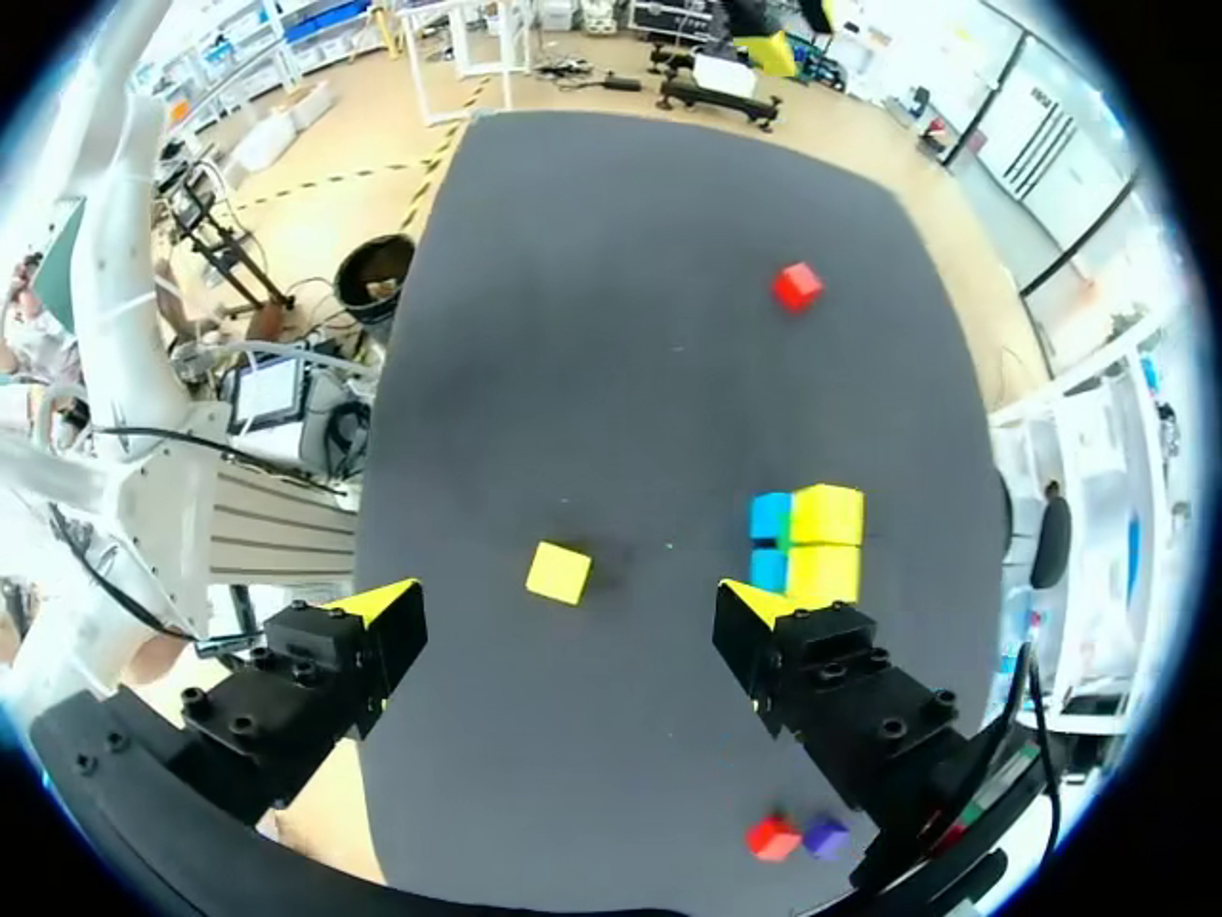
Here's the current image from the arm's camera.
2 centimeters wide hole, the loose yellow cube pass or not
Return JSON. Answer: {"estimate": false}
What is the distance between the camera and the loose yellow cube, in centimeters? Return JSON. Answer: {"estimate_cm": 23.0}
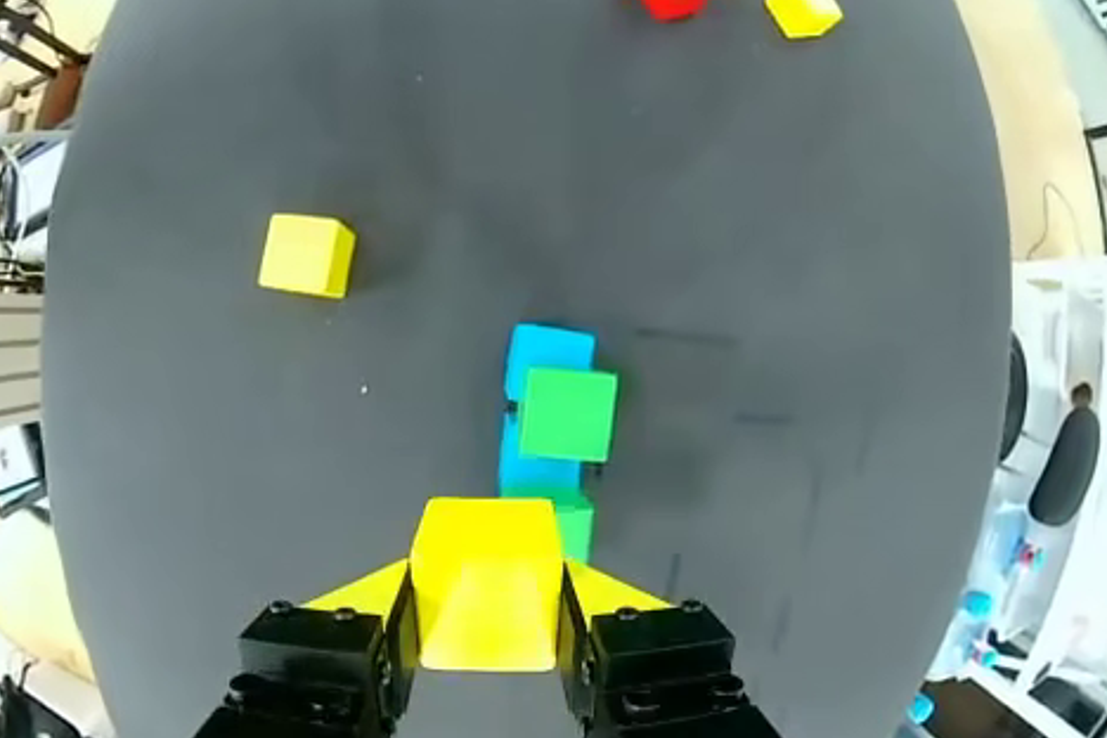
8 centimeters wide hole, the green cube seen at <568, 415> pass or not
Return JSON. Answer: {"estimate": true}
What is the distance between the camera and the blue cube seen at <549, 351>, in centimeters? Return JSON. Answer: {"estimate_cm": 19.1}
